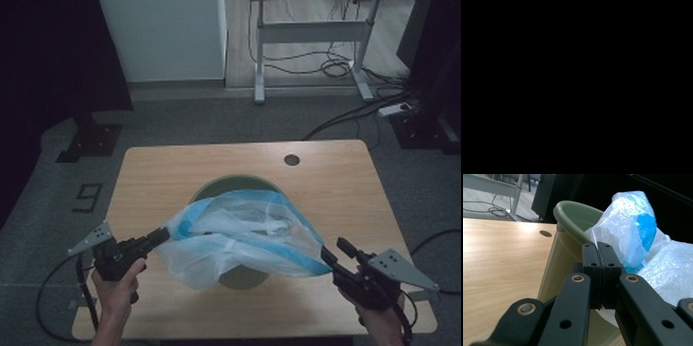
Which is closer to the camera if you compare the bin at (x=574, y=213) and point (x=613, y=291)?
point (x=613, y=291)
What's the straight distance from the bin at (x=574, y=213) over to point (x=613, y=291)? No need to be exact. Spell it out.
twenty-two centimetres
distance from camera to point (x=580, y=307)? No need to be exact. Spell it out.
six centimetres
